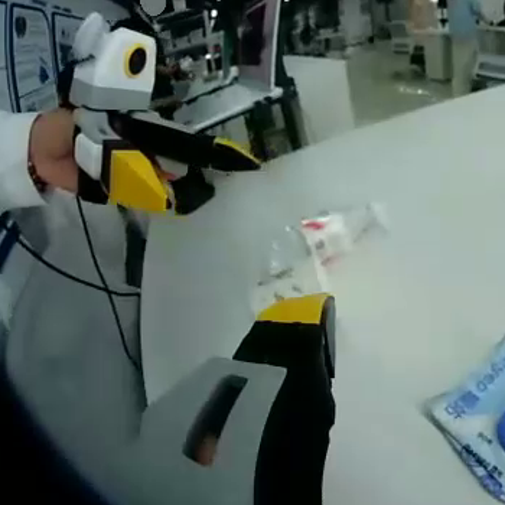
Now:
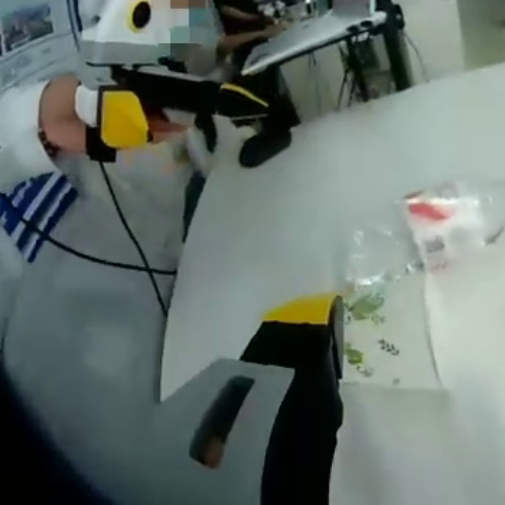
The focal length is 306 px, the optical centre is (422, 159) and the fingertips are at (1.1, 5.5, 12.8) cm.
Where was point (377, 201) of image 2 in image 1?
[286, 230]
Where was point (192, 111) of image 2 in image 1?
[183, 162]
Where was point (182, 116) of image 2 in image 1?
[174, 165]
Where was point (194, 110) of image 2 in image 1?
[185, 161]
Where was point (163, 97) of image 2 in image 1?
[156, 145]
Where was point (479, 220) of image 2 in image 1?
[352, 243]
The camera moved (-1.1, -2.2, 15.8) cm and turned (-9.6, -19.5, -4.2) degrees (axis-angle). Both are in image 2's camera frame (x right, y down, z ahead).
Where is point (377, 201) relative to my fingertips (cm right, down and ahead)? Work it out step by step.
Match in image 1: (286, 230)
Lens distortion: too large to triangulate
Estimated depth ~ 32.2 cm
Right of the camera = (x - centre x) * depth / focal length = (377 - 422) * 32.2 / 306 = -4.7 cm
Down from the camera = (y - centre y) * depth / focal length = (201 - 159) * 32.2 / 306 = 4.4 cm
From the fingertips = (right, down, depth) - fingertips = (-4.7, 4.4, 32.2) - (1.1, 5.5, 12.8) = (-5.8, -1.1, 19.4) cm
If I closed now, would that point be between the fingertips? no
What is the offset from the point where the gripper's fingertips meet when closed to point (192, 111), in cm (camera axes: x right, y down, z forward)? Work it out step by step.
Match in image 1: (183, 162)
Lens distortion: too large to triangulate
Estimated depth ~ 20.1 cm
Right of the camera ~ -19.2 cm
Down from the camera ~ -4.0 cm
From the fingertips = (right, down, depth) - fingertips = (-19.2, -4.0, 20.1) - (1.1, 5.5, 12.8) = (-20.3, -9.5, 7.3) cm
If I closed now, would that point be between the fingertips? no
